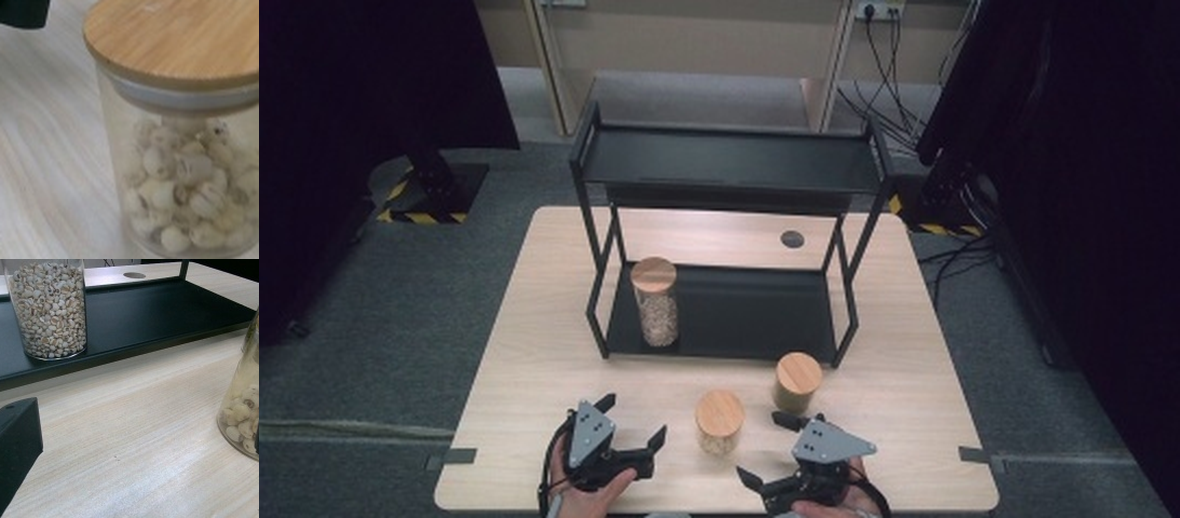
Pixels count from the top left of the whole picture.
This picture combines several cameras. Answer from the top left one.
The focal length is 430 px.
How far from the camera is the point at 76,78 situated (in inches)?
11.22

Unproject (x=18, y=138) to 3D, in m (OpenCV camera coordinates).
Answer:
(-0.061, 0.005, 0.245)

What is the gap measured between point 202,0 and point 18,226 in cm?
12.6

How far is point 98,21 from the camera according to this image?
5.96 inches

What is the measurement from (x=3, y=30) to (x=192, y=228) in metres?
0.249

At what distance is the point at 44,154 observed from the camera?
0.233 m

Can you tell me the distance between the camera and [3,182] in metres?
0.221

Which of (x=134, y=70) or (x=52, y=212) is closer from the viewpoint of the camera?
(x=134, y=70)

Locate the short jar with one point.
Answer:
[200,114]

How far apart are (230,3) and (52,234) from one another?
0.123m

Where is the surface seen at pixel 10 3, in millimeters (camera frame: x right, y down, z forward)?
(-50, -54, 188)

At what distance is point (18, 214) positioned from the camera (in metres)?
0.205

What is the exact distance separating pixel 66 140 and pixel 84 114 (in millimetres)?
24

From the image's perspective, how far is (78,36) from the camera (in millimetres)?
331

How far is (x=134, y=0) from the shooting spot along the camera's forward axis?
161 millimetres

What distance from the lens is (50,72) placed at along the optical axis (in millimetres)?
292
